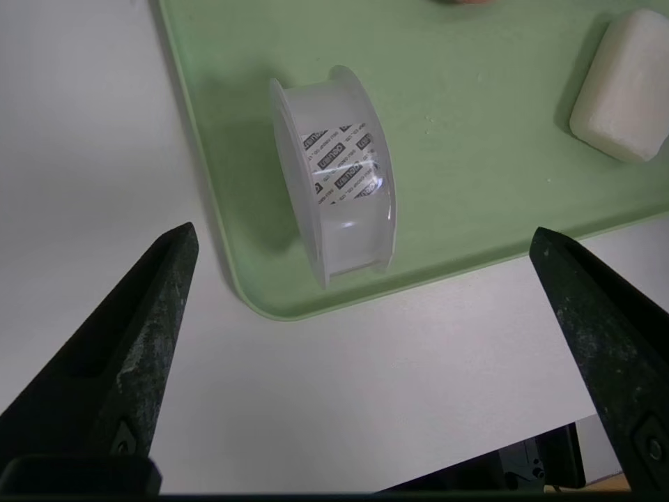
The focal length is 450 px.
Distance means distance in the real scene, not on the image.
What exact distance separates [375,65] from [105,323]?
246 mm

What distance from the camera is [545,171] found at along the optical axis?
0.314 m

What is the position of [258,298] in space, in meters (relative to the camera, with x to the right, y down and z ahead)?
(-0.048, 0.029, 0.281)

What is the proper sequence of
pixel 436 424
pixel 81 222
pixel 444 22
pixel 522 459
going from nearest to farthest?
pixel 81 222
pixel 444 22
pixel 436 424
pixel 522 459

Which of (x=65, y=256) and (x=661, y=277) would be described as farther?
(x=661, y=277)

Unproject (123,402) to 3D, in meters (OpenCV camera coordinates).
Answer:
(-0.036, 0.026, 0.076)

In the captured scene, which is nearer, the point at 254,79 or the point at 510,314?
the point at 254,79

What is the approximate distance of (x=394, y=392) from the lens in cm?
30.9

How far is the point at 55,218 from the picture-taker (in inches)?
10.03

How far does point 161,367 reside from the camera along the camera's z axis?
95 mm

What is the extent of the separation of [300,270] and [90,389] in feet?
0.706

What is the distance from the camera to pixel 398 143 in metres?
0.290

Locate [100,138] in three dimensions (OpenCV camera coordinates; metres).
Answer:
(-0.135, -0.065, 0.256)

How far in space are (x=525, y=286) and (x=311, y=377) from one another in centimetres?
16.5

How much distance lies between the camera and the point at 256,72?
26.8 centimetres

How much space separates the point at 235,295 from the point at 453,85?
195 millimetres

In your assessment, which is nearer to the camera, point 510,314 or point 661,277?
point 510,314

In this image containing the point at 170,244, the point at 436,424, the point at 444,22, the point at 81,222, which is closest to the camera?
the point at 170,244

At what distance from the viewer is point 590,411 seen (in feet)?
1.129

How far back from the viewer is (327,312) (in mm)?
285

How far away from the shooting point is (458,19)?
0.290m

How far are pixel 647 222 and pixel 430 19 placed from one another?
217 mm

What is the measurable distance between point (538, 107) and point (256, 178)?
0.197 m
